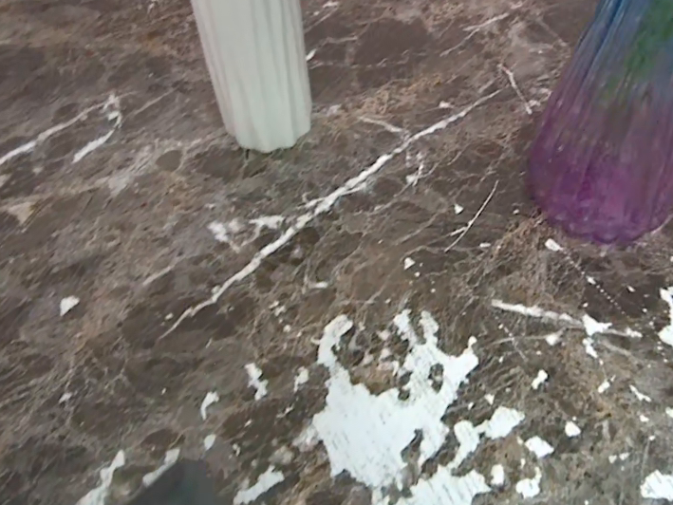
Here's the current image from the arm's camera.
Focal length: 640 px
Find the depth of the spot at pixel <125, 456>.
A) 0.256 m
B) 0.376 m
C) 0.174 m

B) 0.376 m

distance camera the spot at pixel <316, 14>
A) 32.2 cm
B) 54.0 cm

B) 54.0 cm

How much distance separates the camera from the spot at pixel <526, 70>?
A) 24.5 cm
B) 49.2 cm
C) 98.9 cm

B) 49.2 cm

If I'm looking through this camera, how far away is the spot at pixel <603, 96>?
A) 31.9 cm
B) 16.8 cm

A) 31.9 cm

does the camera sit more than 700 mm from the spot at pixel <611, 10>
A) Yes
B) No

B) No

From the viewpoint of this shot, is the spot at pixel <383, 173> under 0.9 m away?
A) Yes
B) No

A) Yes

